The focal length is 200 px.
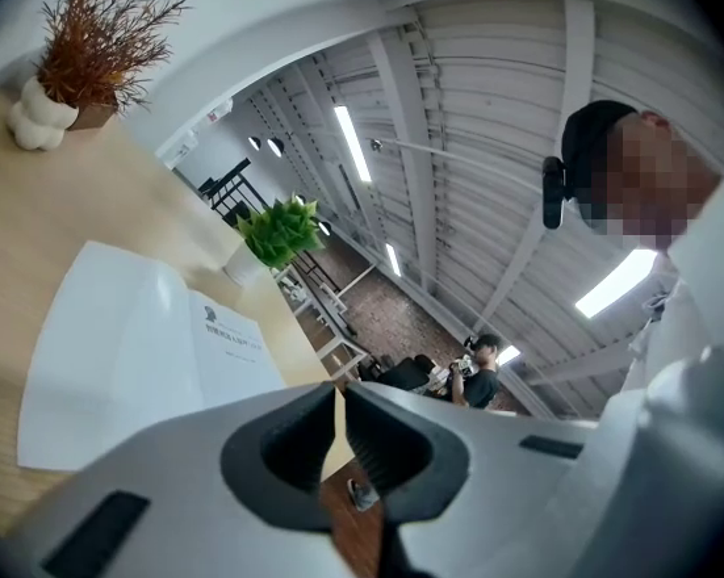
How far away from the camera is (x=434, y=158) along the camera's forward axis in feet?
7.234

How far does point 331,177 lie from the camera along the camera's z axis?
4416mm

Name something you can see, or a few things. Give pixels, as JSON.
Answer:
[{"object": "book", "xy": [125, 356]}]

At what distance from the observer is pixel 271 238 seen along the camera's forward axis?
475 mm

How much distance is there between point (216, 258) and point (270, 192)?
191.72 inches

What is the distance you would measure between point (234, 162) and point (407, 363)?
5688 mm

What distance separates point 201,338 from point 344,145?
3.993 meters

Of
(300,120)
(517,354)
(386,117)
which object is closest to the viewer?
(386,117)

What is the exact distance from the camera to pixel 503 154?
58.54 inches

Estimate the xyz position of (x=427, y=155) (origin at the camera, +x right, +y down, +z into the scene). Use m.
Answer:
(0.836, -1.639, 2.133)

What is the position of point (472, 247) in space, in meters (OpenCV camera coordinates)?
(1.725, -0.635, 2.877)

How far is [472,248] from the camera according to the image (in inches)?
114.08

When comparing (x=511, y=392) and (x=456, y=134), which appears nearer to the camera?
(x=456, y=134)

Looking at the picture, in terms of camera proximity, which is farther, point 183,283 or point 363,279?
point 363,279

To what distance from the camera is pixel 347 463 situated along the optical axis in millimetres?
319

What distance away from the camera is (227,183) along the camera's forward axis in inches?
124.00

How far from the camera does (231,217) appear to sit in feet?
10.572

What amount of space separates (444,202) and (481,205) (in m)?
0.595
